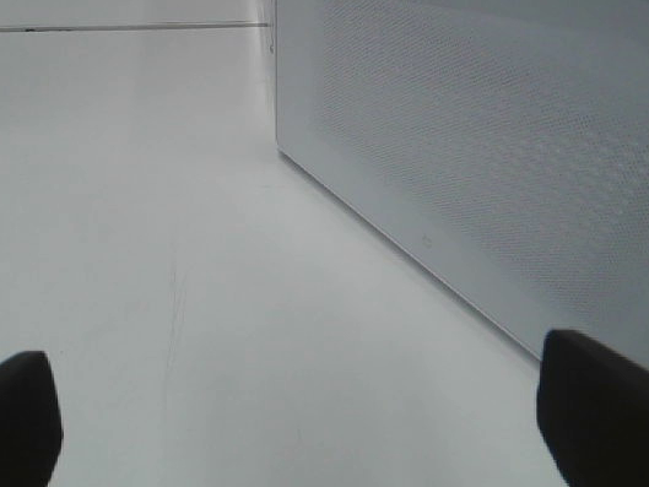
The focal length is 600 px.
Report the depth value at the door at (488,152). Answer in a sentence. The distance between the lens and the door at (488,152) is 0.370m.
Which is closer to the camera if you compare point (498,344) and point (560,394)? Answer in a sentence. Of point (498,344) and point (560,394), the one in front from the camera's view is point (560,394).
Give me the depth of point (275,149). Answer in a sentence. From where the picture was taken, point (275,149) is about 0.574m away.
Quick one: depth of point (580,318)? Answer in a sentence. The camera sees point (580,318) at a depth of 0.377m.
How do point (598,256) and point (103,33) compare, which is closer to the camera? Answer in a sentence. Between point (103,33) and point (598,256), the nearer to the camera turns out to be point (598,256).
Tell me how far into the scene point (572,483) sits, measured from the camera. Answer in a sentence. Measured from the camera, point (572,483) is 0.114m away.
